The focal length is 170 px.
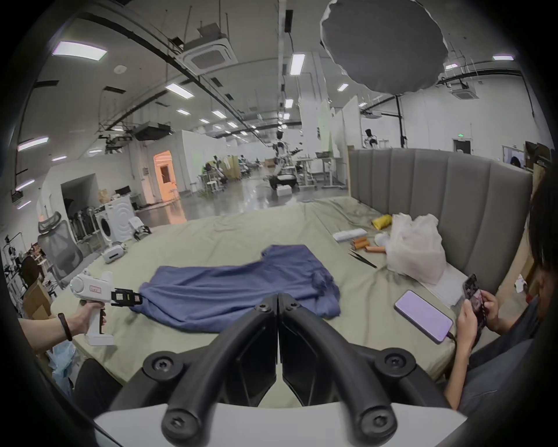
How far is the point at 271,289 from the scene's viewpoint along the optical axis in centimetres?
43.6

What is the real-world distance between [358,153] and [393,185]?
38.4cm

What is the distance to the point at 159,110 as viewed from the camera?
4958mm

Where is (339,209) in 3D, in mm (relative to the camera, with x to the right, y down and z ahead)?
(352, -84, 931)

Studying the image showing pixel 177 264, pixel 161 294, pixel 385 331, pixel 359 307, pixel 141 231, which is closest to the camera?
pixel 385 331

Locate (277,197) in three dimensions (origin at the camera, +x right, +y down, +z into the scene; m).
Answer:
(-0.027, -0.582, 3.609)

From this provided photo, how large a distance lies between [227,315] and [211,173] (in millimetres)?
6439

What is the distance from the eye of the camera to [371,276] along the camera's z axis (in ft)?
1.38

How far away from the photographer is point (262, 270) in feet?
1.66

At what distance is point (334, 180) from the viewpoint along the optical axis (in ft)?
13.89

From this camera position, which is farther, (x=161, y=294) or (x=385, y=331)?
(x=161, y=294)

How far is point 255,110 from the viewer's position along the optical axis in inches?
261.91

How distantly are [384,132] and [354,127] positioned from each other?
772.4 centimetres

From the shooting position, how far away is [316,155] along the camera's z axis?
3.69 metres

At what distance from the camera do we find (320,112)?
372.7 cm

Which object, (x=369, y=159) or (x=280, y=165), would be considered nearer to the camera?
(x=369, y=159)

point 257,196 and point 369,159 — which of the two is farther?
point 257,196

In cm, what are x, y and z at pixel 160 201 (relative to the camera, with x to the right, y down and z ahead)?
(-553.0, -102.6, 636.4)

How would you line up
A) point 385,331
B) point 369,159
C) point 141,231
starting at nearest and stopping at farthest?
1. point 385,331
2. point 369,159
3. point 141,231

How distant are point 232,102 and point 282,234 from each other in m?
8.56

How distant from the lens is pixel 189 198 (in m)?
5.85

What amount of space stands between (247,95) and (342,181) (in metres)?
6.56
